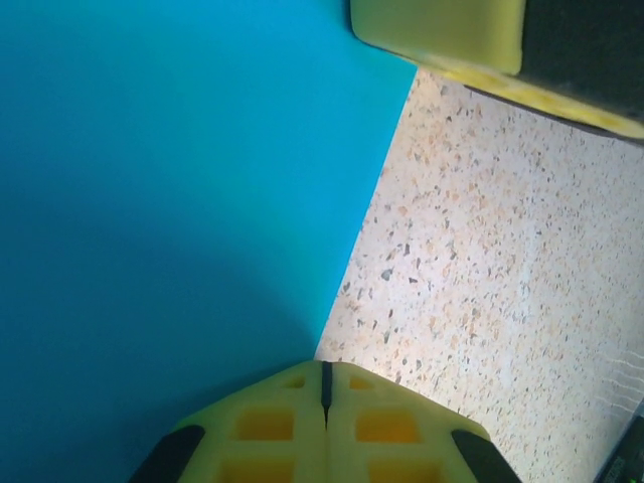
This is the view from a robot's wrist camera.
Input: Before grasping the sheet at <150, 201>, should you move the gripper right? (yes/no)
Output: no
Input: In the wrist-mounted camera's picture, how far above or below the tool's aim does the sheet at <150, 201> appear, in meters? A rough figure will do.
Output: 0.05 m up
